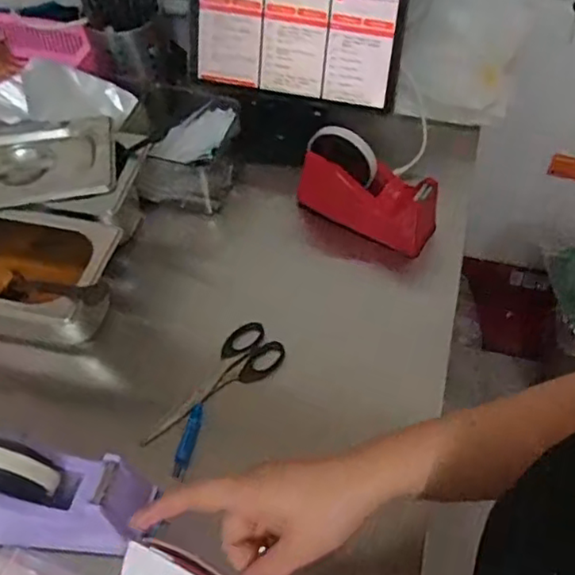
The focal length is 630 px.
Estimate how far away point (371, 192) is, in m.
0.67
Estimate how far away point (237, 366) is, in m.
0.59
